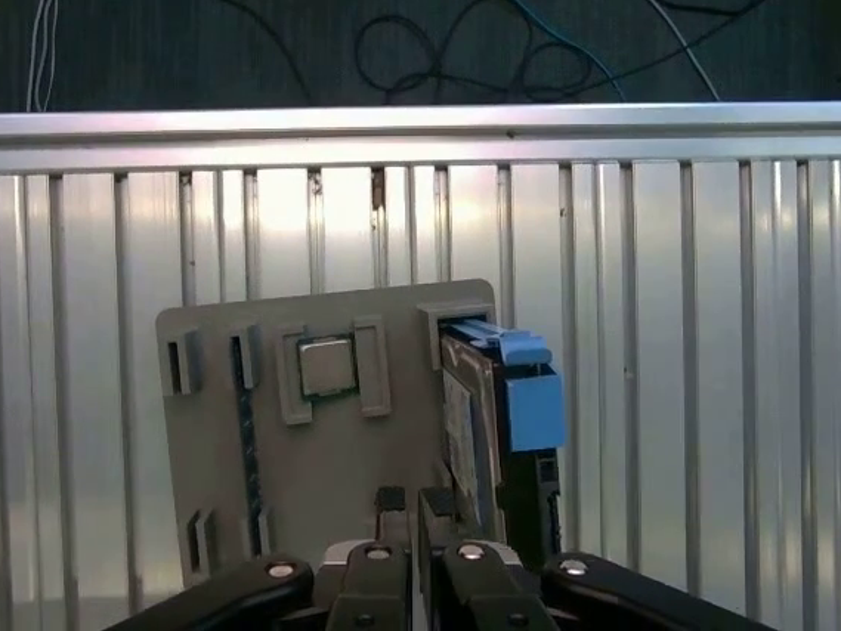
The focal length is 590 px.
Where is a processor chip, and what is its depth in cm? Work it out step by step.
Position in the image: (327, 364)
Opposite edges: (324, 339), (329, 395)
Apparent size = sqrt((329 - 324)**2 + (395 - 339)**2) = 56 px
True size ~ 3.4 cm
Distance from the camera = focal length * true size / apparent size = 590 * 3.4 / 56 = 35.8 cm
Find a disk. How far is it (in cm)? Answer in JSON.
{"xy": [478, 411], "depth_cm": 24.0}
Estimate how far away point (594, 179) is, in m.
0.377
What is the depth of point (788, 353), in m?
0.380
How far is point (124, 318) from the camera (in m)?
0.362
